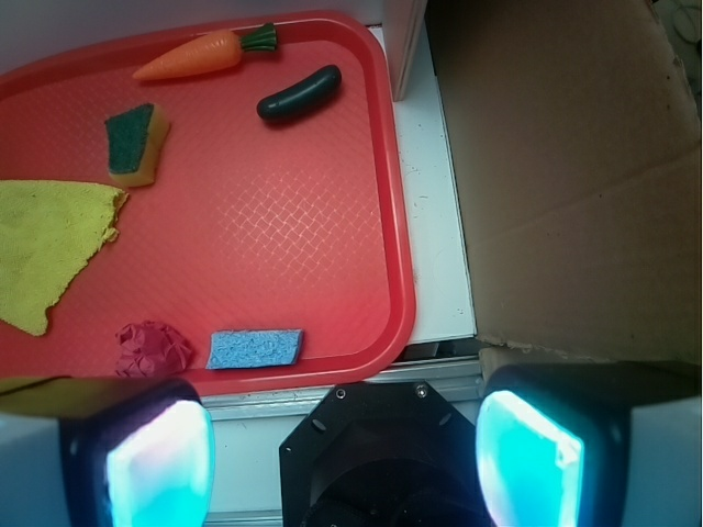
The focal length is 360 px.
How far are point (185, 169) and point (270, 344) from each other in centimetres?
16.6

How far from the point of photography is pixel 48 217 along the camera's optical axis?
1.007 feet

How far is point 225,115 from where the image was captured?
12.18 inches

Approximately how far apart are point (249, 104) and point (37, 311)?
0.260m

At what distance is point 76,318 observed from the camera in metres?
0.298

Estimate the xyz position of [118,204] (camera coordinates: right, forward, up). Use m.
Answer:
(-0.186, 0.304, 0.055)

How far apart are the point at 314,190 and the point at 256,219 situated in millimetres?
54

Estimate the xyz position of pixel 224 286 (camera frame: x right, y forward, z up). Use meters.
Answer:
(-0.090, 0.298, -0.014)

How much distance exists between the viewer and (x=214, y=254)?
0.300 meters

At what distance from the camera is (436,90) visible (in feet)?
0.992

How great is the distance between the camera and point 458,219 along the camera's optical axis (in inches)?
11.53

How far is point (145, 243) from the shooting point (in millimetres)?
302

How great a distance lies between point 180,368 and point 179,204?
135 millimetres

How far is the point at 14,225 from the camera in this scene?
0.309m

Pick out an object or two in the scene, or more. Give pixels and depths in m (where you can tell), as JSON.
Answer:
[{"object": "crumpled red wad", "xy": [153, 348]}, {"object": "orange carrot", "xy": [203, 54], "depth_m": 0.291}, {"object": "plastic pickle", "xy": [298, 92]}, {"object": "yellow cloth", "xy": [49, 247], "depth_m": 0.306}, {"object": "blue sponge", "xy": [254, 348], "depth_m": 0.277}, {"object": "red tray", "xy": [331, 264], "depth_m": 0.299}]
